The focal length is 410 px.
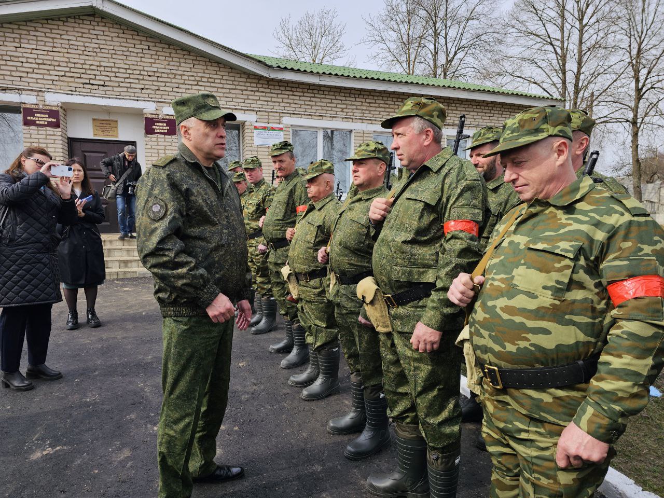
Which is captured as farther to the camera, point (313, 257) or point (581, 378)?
point (313, 257)

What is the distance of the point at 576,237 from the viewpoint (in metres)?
1.49

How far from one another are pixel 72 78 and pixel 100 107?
79 centimetres

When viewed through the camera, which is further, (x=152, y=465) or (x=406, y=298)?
(x=152, y=465)

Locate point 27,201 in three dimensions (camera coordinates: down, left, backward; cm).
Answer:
(-46, 293, -397)

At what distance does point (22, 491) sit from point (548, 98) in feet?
49.0

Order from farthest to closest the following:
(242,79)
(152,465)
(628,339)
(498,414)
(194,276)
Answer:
(242,79) → (152,465) → (194,276) → (498,414) → (628,339)

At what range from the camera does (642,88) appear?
792 inches

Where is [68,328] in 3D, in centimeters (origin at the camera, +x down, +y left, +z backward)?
(113, 375, -587)

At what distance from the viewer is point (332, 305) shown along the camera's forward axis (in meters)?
3.91

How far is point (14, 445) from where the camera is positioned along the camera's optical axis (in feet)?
10.4

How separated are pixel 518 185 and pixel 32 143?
10.7 m

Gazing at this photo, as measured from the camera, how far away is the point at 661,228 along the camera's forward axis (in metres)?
1.43

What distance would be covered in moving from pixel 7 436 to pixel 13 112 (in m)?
9.07

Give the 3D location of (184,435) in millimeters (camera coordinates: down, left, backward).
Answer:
(1037, 818, -2293)

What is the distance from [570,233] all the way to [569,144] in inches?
14.8

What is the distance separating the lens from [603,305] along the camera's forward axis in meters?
1.47

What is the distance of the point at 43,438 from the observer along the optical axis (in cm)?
326

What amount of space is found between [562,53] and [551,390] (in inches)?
988

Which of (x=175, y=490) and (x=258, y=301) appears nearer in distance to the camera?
(x=175, y=490)

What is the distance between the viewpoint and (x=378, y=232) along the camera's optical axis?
281cm

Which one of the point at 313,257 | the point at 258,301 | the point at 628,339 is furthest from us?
the point at 258,301

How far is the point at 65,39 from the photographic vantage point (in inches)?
362
